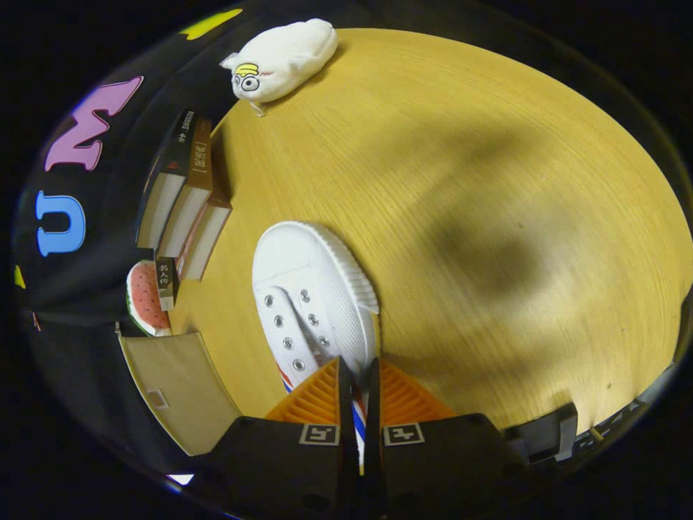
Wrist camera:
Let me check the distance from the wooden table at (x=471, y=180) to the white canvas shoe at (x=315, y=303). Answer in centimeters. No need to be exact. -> approx. 14 cm
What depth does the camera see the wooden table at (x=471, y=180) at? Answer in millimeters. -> approx. 126 mm
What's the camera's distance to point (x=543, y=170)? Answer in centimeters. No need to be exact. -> approx. 10 cm
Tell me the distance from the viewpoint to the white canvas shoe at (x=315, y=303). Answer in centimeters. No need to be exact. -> approx. 15 cm
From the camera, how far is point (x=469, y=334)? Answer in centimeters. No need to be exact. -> approx. 12 cm
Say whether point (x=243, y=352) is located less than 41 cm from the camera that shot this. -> yep
